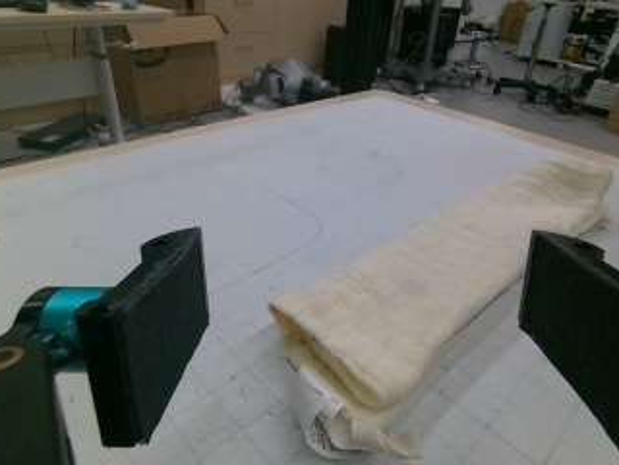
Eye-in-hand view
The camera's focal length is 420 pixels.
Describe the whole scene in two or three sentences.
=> A folded cream cloth with a white tag lies on a large, pale work surface marked with faint lines. Two black gripper jaws reach in from the left and right edges, with a shiny teal part beside the left one. Behind the table is a cluttered room with a cardboard box, cables and other equipment on the floor.
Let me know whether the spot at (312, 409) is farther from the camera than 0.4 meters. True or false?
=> false
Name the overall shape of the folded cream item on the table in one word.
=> Rectangular
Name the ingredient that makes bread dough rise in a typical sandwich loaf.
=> Yeast
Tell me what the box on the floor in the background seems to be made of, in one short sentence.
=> It seems to be made of brown cardboard.
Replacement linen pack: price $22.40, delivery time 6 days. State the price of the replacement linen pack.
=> $22.40
